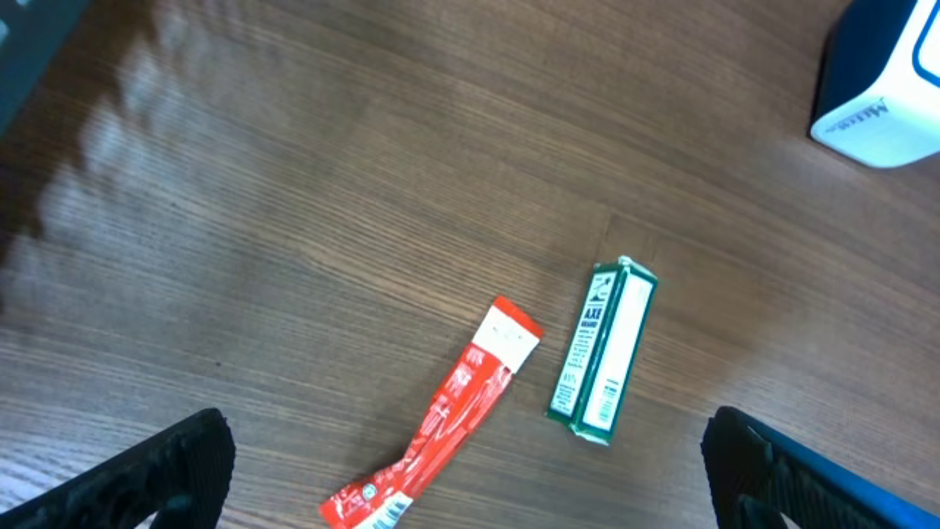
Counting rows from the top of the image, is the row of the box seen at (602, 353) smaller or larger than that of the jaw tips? Smaller.
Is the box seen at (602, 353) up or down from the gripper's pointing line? Down.
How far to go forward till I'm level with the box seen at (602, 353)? 13.9 cm.
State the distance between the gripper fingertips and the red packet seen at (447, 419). 16.0 cm.
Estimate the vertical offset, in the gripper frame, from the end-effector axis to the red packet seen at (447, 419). Down: 10.9 cm.
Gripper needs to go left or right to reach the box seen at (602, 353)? Right.
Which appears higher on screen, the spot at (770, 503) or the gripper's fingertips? The gripper's fingertips.
